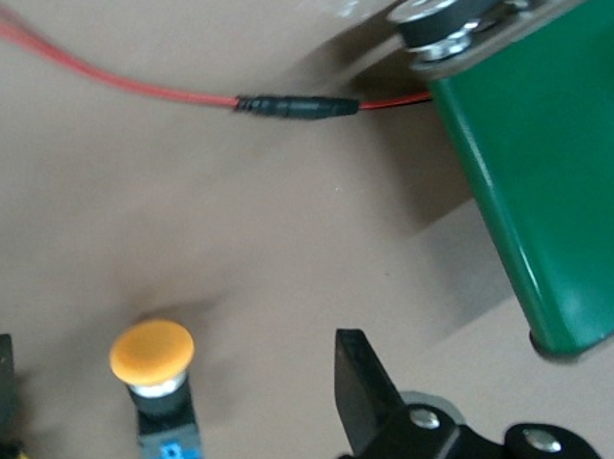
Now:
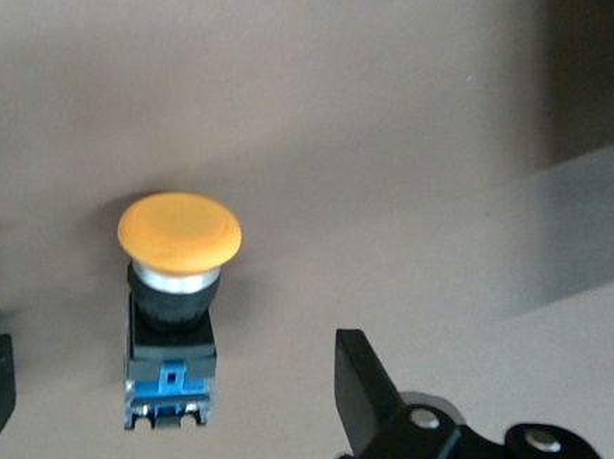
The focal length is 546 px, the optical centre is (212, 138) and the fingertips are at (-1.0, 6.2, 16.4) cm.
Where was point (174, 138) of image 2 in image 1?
[139, 285]
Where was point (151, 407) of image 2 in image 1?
out of view
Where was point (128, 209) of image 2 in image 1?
[115, 347]
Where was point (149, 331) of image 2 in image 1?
[150, 423]
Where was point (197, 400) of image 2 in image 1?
out of view
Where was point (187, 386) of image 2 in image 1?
[184, 455]
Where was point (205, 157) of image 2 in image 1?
[166, 291]
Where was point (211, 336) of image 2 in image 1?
[192, 417]
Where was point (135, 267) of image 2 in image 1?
[129, 383]
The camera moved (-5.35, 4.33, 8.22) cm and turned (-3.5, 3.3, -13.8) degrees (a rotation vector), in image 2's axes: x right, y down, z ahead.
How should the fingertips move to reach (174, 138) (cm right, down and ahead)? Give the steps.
Same point in image 1: (139, 285)
Lens distortion: small
Corrected for the turn = (139, 285) rotated by (3.5, -3.3, 13.8) degrees = (79, 226)
Parallax in x = 79 - 174 = -95 px
Pixels from centre = 79 - 212 = -133 px
Depth = (focal length × move right - pixels from centre × move ahead) / parallax = (546 × (-5.35) - (-133) × 8.22) / (-95) = (-2921.1 - (-1093.26)) / (-95) = -1827.84 / (-95) = 19.2 cm
Right of the camera = (x - centre x) × depth / focal length = (174 - 212) × 19.2 / 546 = -1.3 cm
Down from the camera = (y - centre y) × depth / focal length = (138 - 138) × 19.2 / 546 = 0.0 cm
From the fingertips = (right, down, depth) - fingertips = (-1.3, 0.0, 19.2) - (-1.0, 6.2, 16.4) = (-0.3, -6.2, 2.8) cm
If I closed now, would that point be between the fingertips? no
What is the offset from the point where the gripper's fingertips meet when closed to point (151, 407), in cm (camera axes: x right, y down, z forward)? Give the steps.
Same point in image 1: out of view, so can't triangulate
Estimated depth ≈ 18.5 cm
Right of the camera = (x - centre x) × depth / focal length = (151 - 212) × 18.5 / 546 = -2.1 cm
Down from the camera = (y - centre y) × depth / focal length = (407 - 138) × 18.5 / 546 = 9.1 cm
From the fingertips = (right, down, depth) - fingertips = (-2.1, 9.1, 18.5) - (-1.0, 6.2, 16.4) = (-1.1, 2.9, 2.1) cm
If I closed now, would that point be between the fingertips? no
